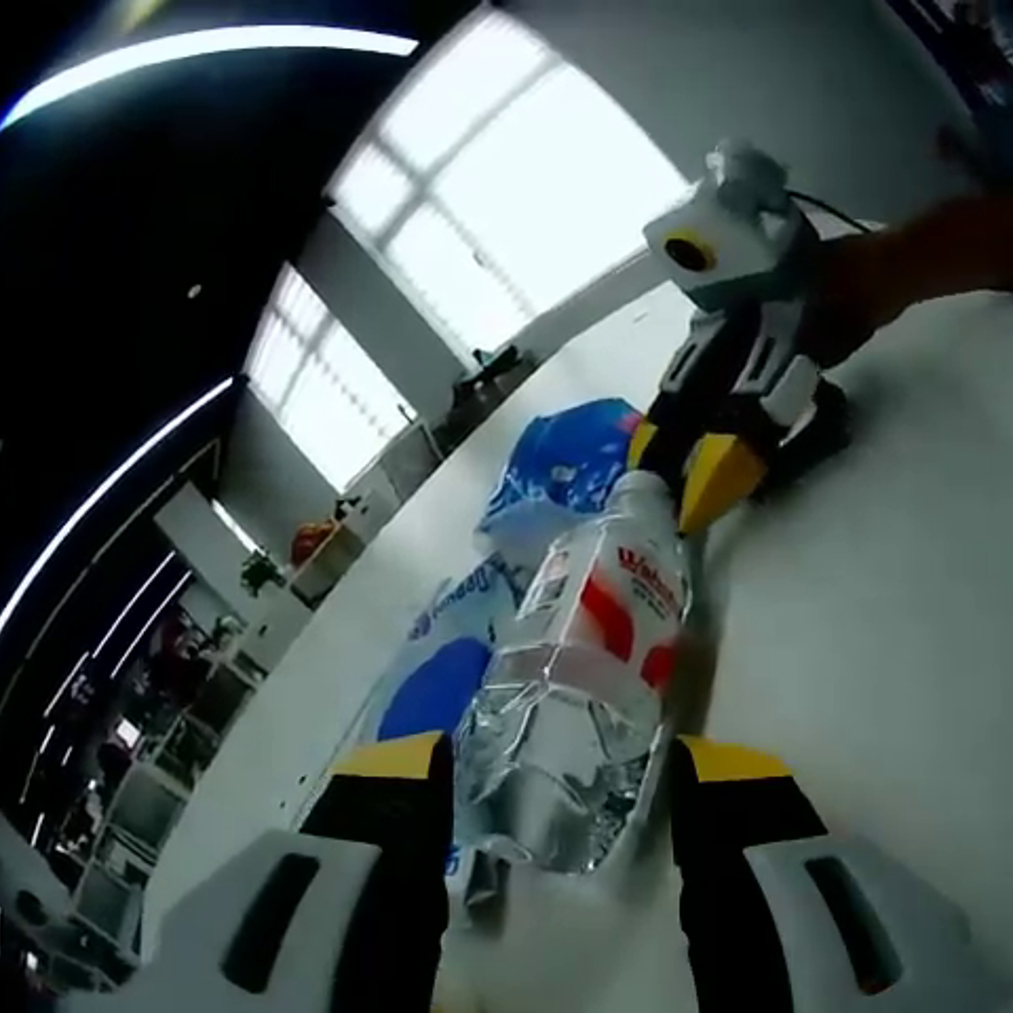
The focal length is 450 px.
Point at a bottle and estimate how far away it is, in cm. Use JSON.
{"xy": [560, 727], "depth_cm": 11.1}
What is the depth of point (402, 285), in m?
2.700
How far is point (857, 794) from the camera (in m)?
0.092
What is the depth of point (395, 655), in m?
0.381
